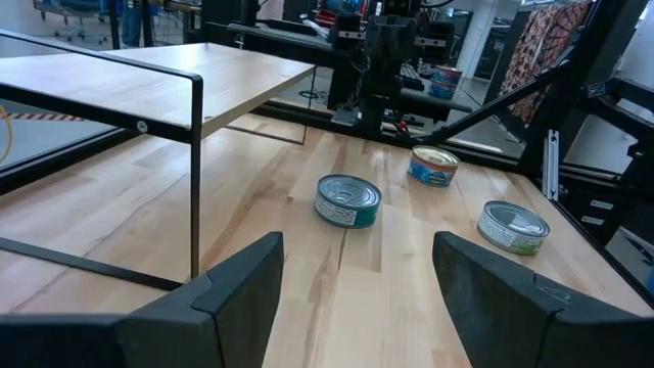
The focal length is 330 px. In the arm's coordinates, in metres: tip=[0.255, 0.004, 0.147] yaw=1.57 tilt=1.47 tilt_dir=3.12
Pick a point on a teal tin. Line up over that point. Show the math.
Teal tin: pixel (348, 195)
Going straight down, the gripper lands: below the image
Error right in the image: about 0.038 m
Error up in the image: about 0.286 m
Image right, in the arm's axes = (cos(yaw), sin(yaw)) = (cos(1.57), sin(1.57)) = (0.001, 1.000)
Image up, in the arm's axes = (-sin(yaw), cos(yaw)) = (-1.000, 0.001)
Move = error right * image right + error up * image up = 0.038 * (0.001, 1.000) + 0.286 * (-1.000, 0.001) = (-0.286, 0.038) m
New position = tip + move = (0.255, 0.004) + (-0.286, 0.038) = (-0.031, 0.042) m
Length of the move = sqrt((-0.286)^2 + 0.038^2) = 0.289 m
Lined up to begin with (within 0.02 m)? 0.289 >= 0.02, so no
